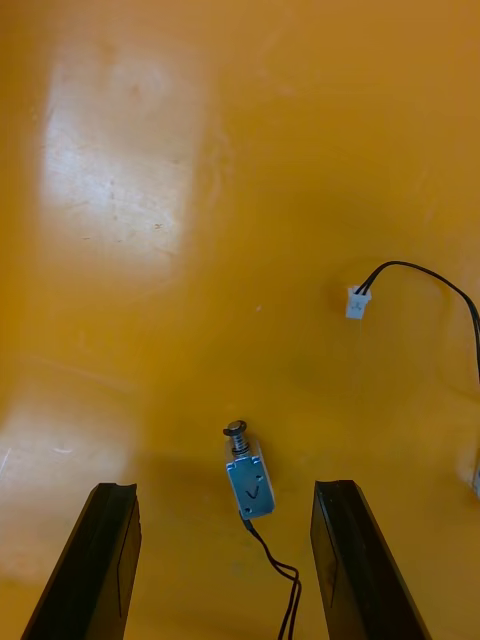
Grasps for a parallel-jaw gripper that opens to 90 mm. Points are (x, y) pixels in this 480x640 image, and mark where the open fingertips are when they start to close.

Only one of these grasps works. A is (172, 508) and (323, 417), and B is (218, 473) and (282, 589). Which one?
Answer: A

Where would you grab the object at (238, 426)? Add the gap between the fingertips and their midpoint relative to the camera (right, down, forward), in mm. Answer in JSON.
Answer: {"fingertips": [[194, 473], [298, 444]], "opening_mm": 34, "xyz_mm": [5, 46, 121]}

